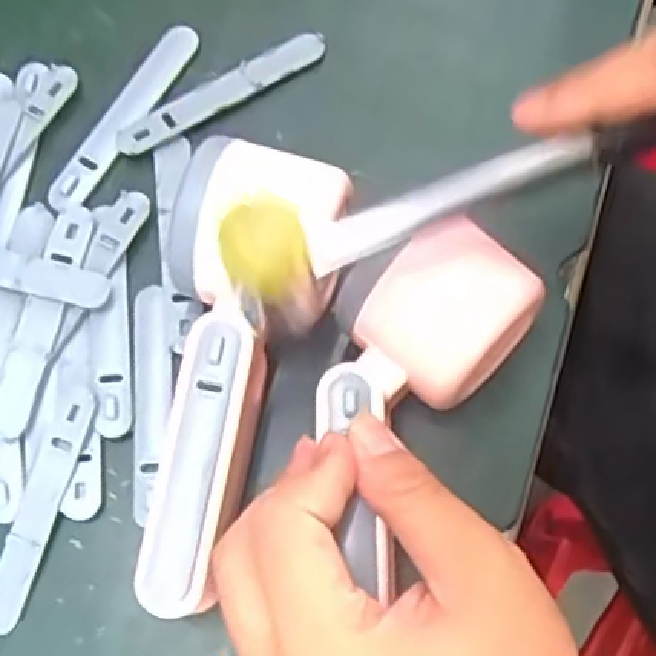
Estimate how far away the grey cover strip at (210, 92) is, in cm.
36.0
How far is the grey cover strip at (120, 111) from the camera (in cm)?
36.0
